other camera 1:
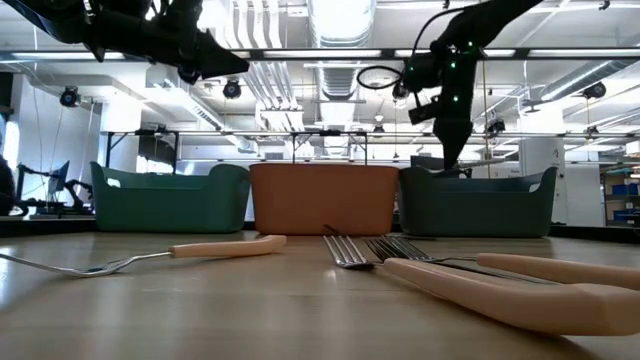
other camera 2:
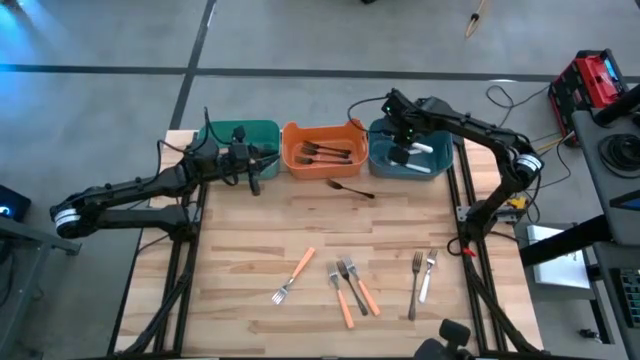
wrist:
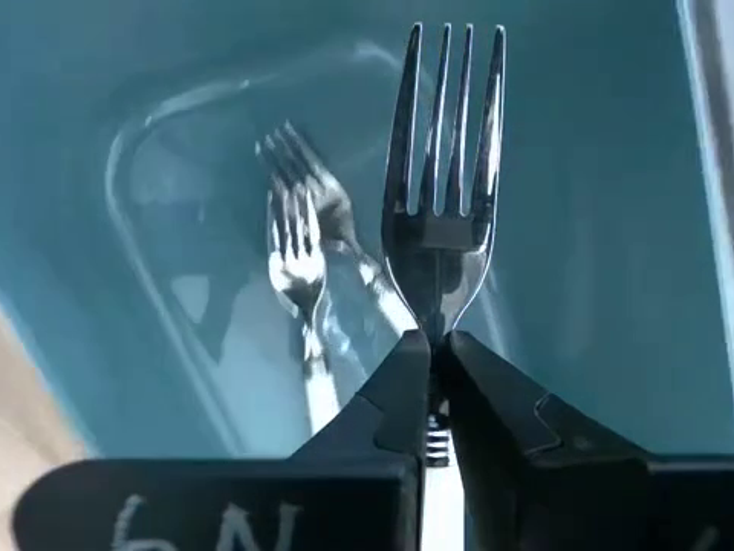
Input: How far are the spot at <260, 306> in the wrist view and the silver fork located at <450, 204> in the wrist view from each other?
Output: 13.8 centimetres.
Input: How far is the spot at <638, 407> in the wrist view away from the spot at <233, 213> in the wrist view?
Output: 18.4 centimetres.
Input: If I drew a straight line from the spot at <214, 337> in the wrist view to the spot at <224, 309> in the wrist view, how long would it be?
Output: 1.3 centimetres.
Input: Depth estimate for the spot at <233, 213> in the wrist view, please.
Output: 21.8 centimetres.
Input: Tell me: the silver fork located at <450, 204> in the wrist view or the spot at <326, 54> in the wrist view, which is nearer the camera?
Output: The silver fork located at <450, 204> in the wrist view.
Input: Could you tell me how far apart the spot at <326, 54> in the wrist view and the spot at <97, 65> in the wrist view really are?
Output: 8.9 centimetres.
